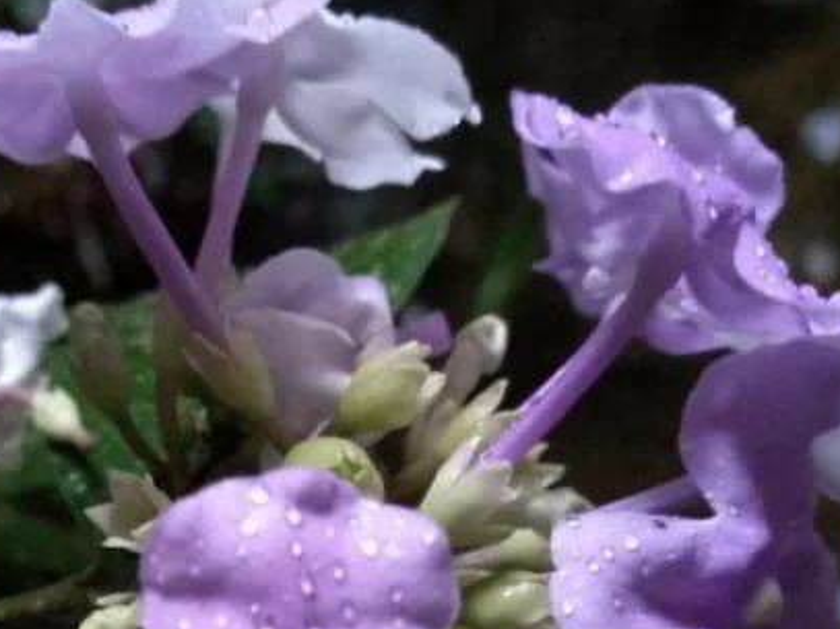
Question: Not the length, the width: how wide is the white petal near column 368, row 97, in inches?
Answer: roughly 0.6 inches

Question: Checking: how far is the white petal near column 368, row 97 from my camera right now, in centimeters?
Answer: roughly 16.5 centimeters

